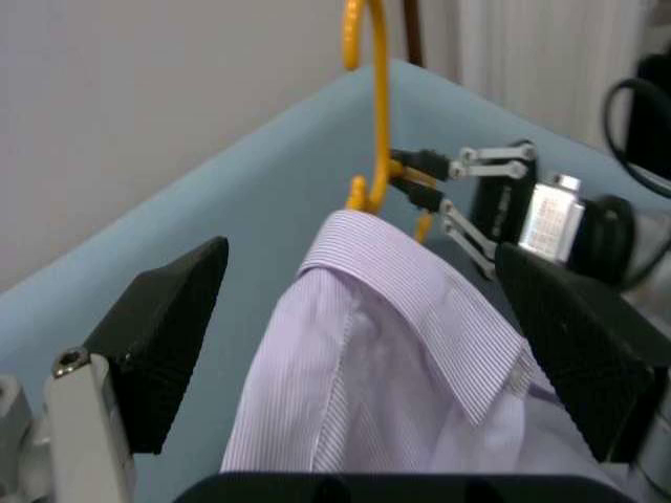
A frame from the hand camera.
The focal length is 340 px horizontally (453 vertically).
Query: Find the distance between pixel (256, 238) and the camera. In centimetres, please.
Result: approx. 64.4 cm
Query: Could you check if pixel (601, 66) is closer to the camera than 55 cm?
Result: nope
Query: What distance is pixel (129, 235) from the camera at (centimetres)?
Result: approx. 52.8 cm
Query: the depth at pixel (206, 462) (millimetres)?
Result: approx. 632 mm
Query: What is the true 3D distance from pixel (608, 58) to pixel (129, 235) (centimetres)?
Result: approx. 130.5 cm
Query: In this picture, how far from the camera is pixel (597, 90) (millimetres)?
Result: approx. 1055 mm
